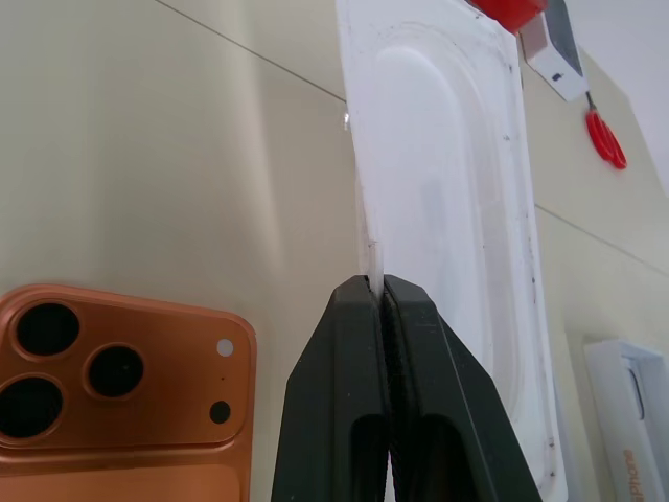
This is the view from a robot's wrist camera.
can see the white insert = Yes.
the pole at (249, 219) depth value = Not visible.
